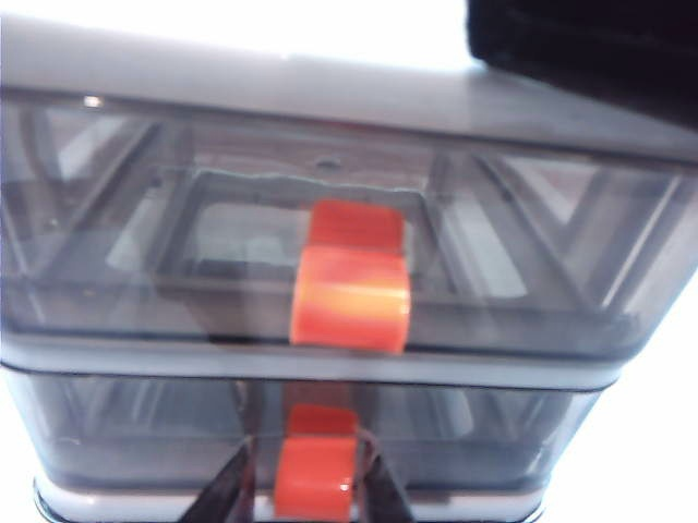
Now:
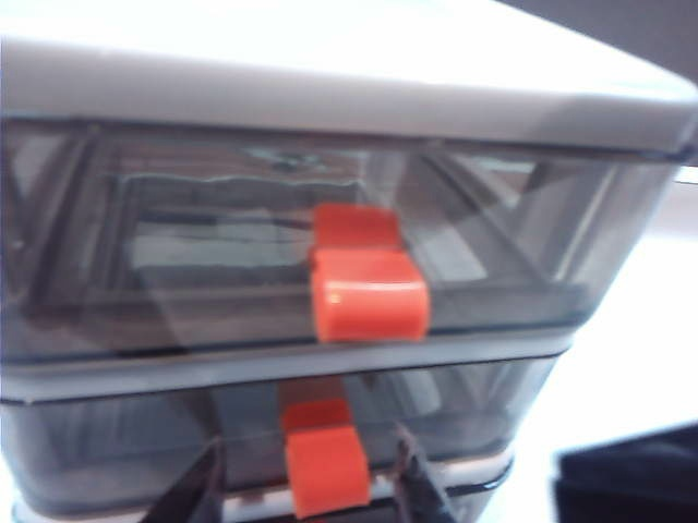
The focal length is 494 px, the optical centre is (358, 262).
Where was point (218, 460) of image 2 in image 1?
on the gripper
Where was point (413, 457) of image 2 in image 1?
on the gripper
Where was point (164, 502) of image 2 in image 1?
on the gripper
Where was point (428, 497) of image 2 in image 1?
on the gripper
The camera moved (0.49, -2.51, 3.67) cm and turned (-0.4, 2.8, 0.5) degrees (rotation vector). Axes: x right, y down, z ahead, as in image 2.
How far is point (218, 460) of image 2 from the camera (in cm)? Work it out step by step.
Match in image 1: it moves with the camera, so can't triangulate
Depth ~ 9.0 cm
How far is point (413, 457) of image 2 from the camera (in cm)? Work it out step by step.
Match in image 1: it moves with the camera, so can't triangulate
Depth ~ 8.9 cm
